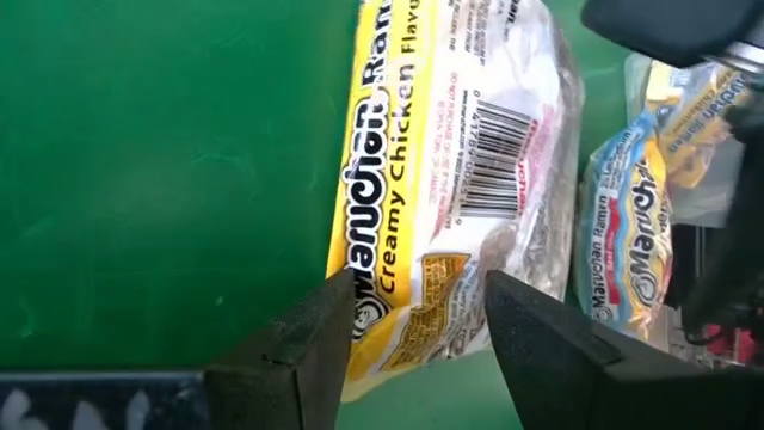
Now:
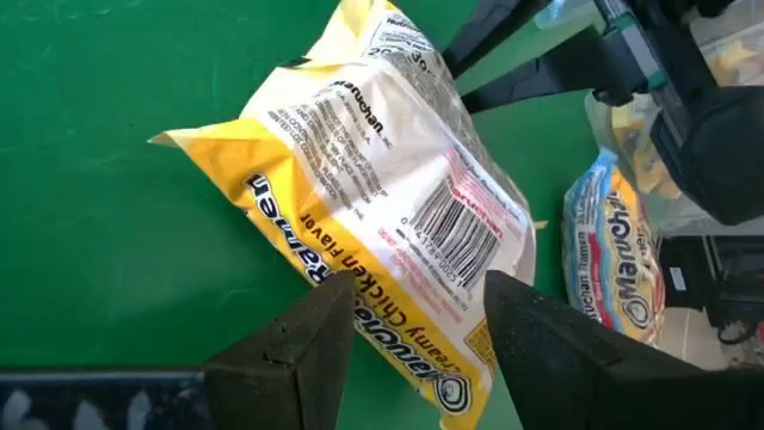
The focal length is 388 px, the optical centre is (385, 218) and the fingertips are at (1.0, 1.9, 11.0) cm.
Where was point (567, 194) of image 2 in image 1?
[594, 154]
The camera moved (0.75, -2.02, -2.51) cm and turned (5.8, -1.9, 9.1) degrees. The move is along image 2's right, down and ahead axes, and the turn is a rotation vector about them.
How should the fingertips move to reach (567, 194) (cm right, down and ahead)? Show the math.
In image 1: (594, 154)
Lens distortion: small
Without the rotation = (594, 154) rotated by (-5.8, 1.9, -9.1) degrees = (598, 160)
Parallax in y = 160 − 194 = -34 px
Pixels from centre = 160 − 218 = -58 px
Depth = (focal length × move down − pixels from centre × move ahead) ÷ parallax = (388 × (-2.02) − (-58) × (-2.51)) ÷ (-34) = (-783.76 − 145.58) ÷ (-34) = -929.34 ÷ (-34) = 27.3 cm
Right of the camera = (x − centre x) × depth ÷ focal length = (567 − 385) × 27.3 ÷ 388 = 12.8 cm
Down from the camera = (y − centre y) × depth ÷ focal length = (194 − 218) × 27.3 ÷ 388 = -1.7 cm
Offset = (right, down, depth) − fingertips = (12.8, -1.7, 27.3) − (1.0, 1.9, 11.0) = (11.8, -3.6, 16.3) cm
If I closed now, would that point be between the fingertips? no
